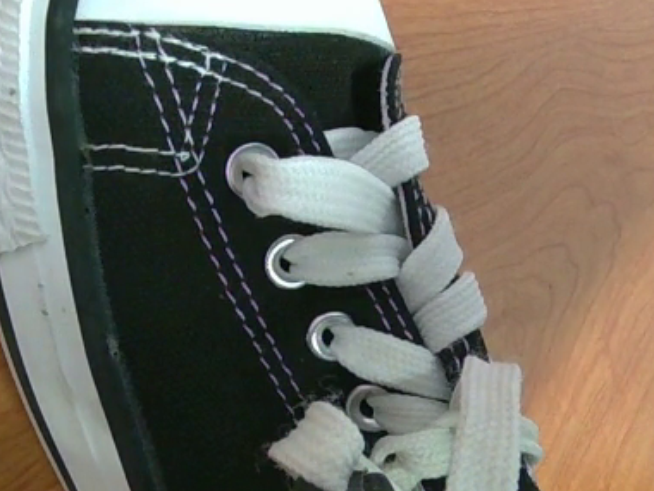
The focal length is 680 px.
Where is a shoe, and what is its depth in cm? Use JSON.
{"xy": [214, 250], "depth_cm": 11.1}
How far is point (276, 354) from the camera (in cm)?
11.9
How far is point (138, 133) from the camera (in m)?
0.10
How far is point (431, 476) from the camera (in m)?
0.11
